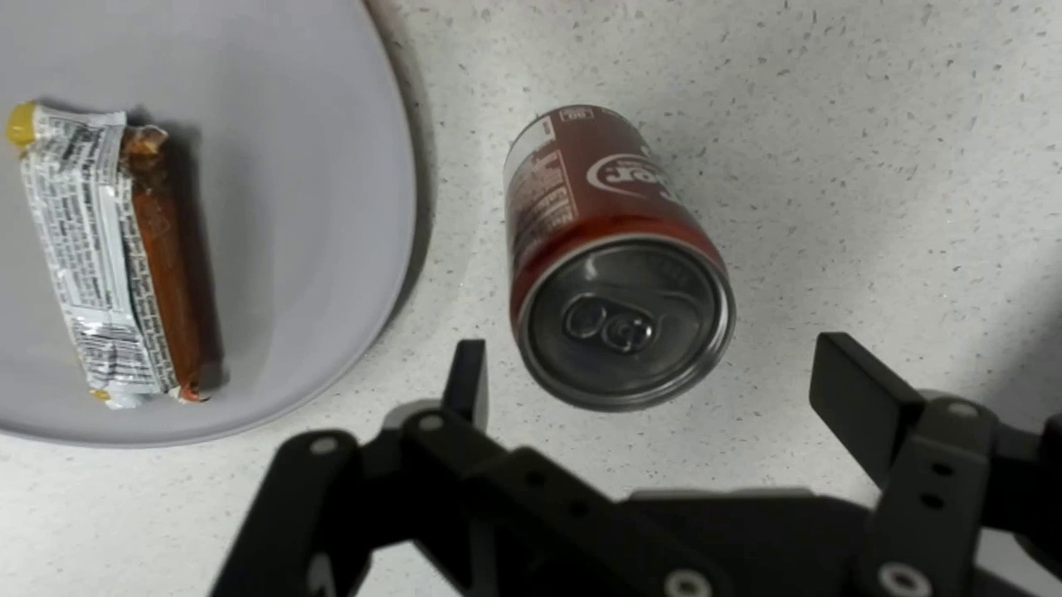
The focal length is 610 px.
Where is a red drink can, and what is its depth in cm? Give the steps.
Pixel: (592, 195)
Opposite edges: (508, 296), (696, 220)
Apparent size = √((696 − 508)² + (296 − 220)²) = 203 px
Real size ≈ 4.9 cm
Depth = focal length × real size ÷ apparent size = 610 × 4.9 ÷ 203 = 14.7 cm
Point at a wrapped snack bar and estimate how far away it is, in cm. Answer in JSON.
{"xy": [99, 265], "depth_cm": 20.9}
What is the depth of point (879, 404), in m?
0.13
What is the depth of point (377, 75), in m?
0.20
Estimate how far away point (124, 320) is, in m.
0.22
